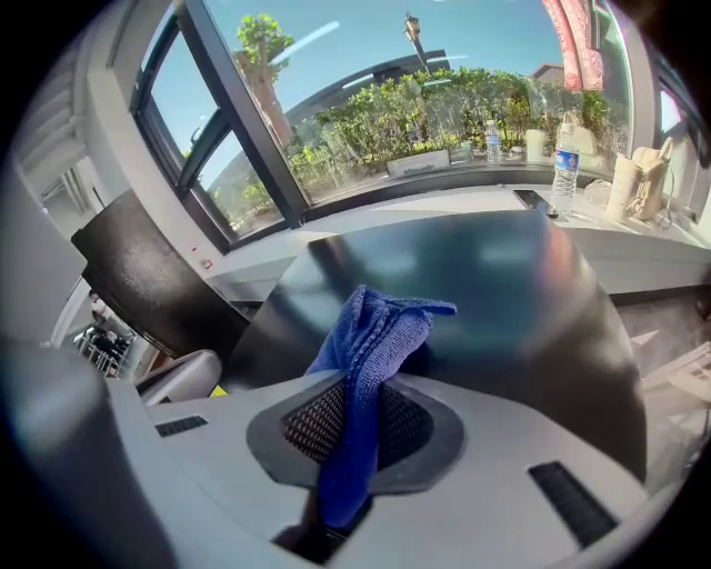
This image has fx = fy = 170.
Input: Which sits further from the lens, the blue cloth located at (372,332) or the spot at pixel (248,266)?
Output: spot at pixel (248,266)
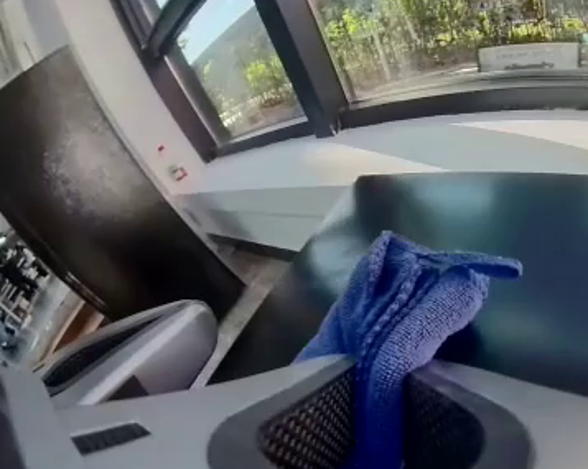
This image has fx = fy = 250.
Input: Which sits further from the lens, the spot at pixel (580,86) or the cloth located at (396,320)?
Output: spot at pixel (580,86)
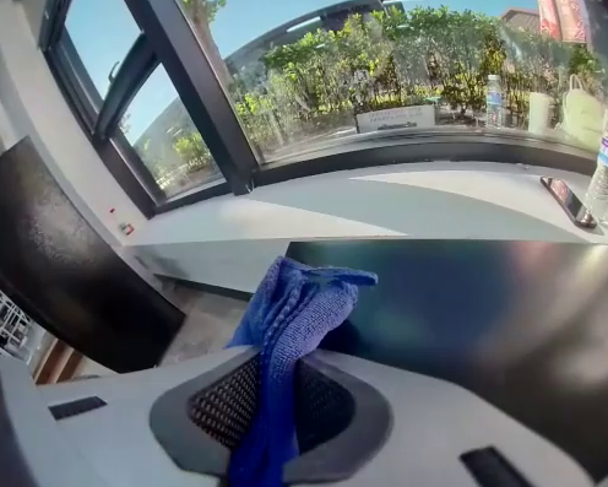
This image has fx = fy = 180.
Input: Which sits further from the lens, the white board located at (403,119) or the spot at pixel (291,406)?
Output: white board located at (403,119)
